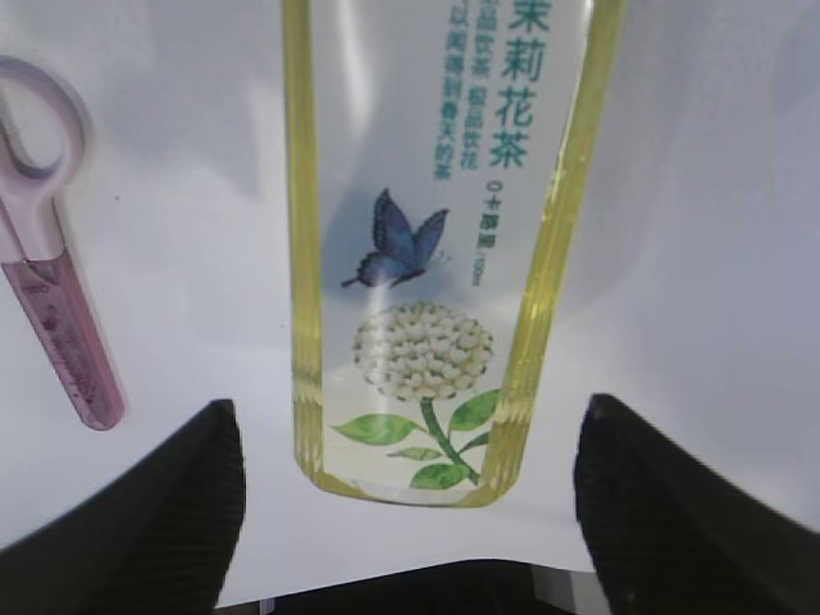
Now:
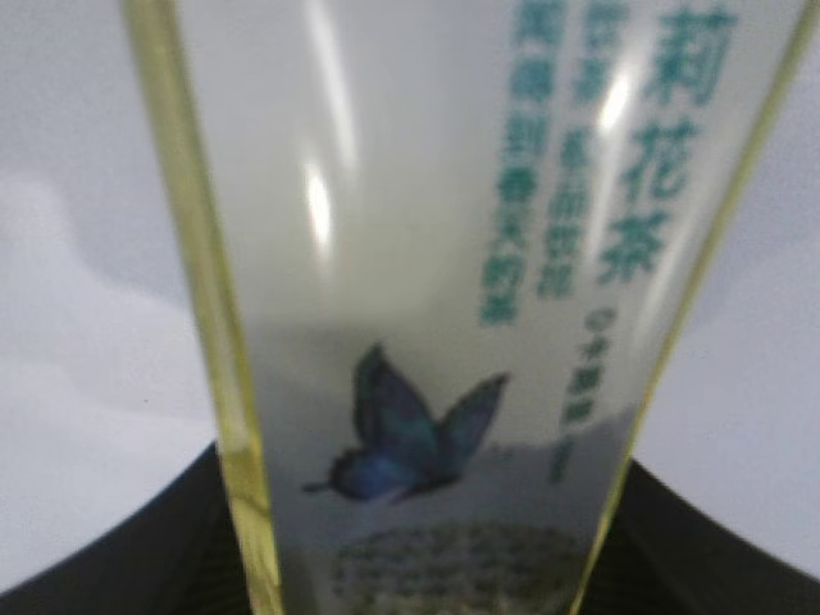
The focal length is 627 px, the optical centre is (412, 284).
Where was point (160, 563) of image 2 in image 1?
on the gripper
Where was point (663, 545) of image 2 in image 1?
on the gripper
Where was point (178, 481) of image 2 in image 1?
on the gripper
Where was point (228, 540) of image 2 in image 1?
on the gripper
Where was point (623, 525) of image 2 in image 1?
on the gripper
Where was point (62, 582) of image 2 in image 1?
on the gripper
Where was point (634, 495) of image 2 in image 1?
on the gripper
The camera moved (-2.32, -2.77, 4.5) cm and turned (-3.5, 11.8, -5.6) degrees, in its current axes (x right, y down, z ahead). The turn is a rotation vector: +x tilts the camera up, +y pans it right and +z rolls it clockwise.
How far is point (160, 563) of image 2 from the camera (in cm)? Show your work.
In image 1: it moves with the camera, so can't triangulate
Depth ≈ 6.8 cm
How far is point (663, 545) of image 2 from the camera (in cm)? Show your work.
In image 1: it moves with the camera, so can't triangulate
Depth ≈ 7.2 cm
